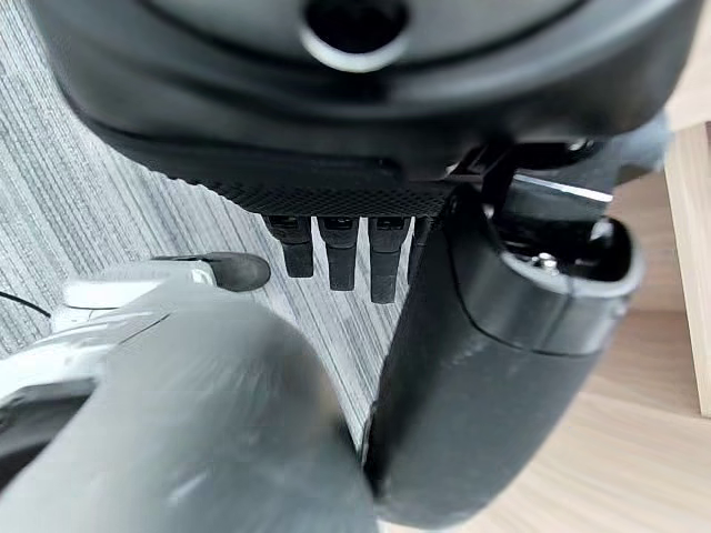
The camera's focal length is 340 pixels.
From the lens, the surface at (428, 198) is about 8 centimeters away.
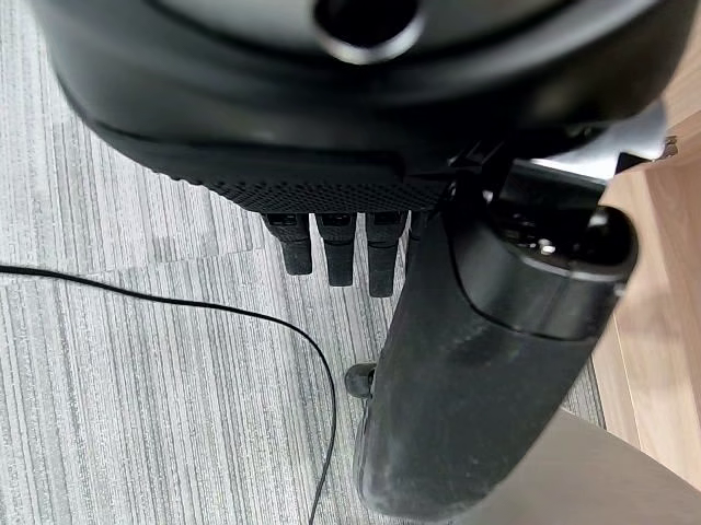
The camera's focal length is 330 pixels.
From the lens, the surface at (509, 469) is about 7 centimeters away.
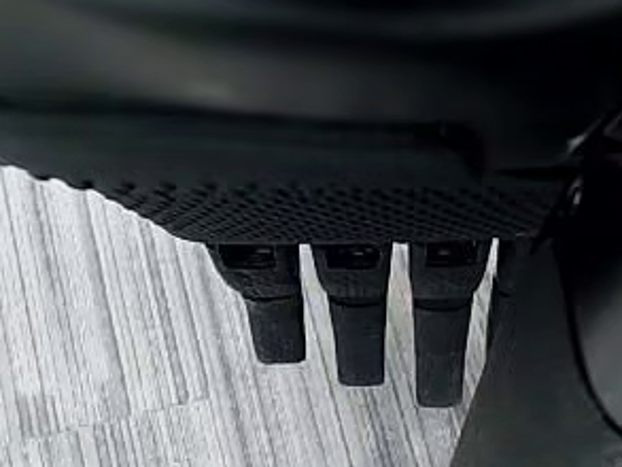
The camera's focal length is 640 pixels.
From the lens, the surface at (255, 90) is about 6 centimeters away.
